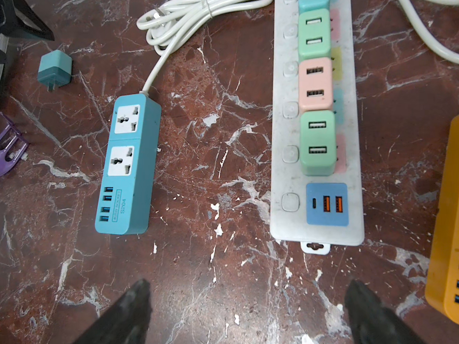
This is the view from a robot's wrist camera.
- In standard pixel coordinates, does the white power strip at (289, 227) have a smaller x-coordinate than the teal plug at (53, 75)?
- No
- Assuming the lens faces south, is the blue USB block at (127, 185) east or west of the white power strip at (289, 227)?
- East
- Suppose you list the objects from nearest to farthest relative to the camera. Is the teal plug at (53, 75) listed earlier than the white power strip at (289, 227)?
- No
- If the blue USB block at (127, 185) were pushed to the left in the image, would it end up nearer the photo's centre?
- No
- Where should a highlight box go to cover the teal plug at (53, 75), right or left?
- Left
